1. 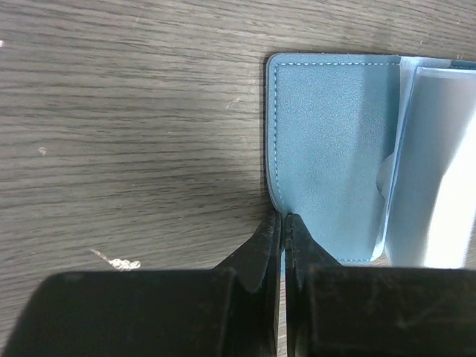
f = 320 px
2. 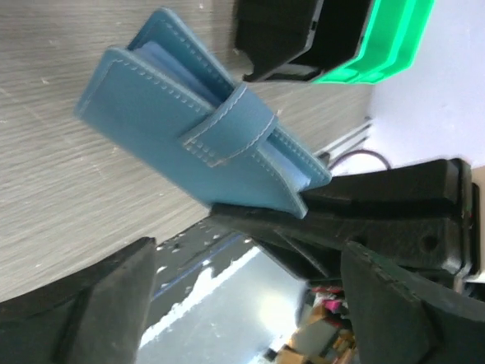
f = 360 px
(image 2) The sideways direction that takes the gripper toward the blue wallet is left.
